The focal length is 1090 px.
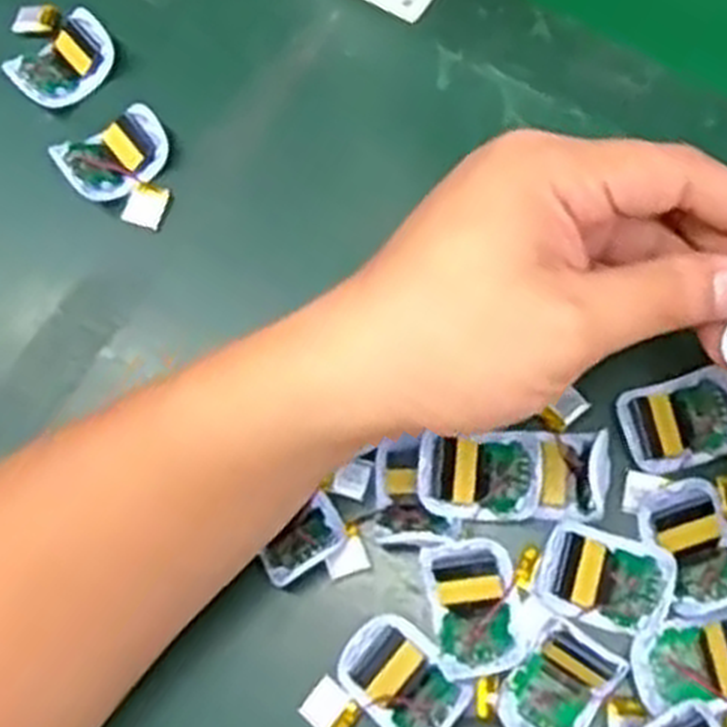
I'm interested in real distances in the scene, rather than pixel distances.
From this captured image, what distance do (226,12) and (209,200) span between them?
3.46 inches

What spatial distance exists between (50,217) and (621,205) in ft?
0.792

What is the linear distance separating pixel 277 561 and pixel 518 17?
23.7 cm

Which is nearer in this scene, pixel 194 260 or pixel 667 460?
pixel 667 460

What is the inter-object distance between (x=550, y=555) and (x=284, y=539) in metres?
0.092

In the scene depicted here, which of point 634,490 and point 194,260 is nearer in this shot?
point 634,490

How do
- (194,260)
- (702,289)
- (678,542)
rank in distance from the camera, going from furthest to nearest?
(194,260)
(678,542)
(702,289)

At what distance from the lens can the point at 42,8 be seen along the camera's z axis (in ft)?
1.533

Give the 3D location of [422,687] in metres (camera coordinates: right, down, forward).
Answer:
(0.020, 0.106, 0.381)

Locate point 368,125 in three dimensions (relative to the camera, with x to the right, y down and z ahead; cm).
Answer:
(0.2, -9.8, 44.1)

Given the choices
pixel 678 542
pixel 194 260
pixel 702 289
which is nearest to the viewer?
pixel 702 289

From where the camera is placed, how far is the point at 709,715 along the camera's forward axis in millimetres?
367

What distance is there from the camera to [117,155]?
442mm

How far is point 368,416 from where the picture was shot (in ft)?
1.022

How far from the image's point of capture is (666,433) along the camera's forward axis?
0.388 metres

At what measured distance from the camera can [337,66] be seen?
0.447 metres

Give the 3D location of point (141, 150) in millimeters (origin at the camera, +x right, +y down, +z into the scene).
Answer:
(-90, -87, 441)

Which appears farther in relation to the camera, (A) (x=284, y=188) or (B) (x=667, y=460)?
(A) (x=284, y=188)

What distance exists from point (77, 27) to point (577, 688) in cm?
31.8

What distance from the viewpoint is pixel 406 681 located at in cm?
38.1

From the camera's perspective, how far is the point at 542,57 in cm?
43.7

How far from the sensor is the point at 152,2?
472mm

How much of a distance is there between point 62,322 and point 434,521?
0.166 meters
